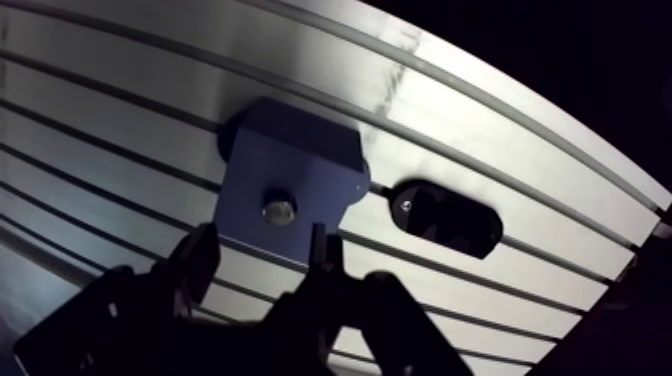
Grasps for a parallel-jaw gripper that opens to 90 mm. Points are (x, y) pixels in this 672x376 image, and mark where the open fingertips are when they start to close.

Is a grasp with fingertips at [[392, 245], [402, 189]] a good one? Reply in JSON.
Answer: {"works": false, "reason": "slips"}

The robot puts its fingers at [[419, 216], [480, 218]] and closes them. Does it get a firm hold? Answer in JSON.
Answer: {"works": false, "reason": "too_narrow"}

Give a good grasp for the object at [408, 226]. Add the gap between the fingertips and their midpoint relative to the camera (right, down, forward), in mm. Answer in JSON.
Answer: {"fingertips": [[442, 250], [464, 184]], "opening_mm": 62, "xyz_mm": [97, 17, 296]}

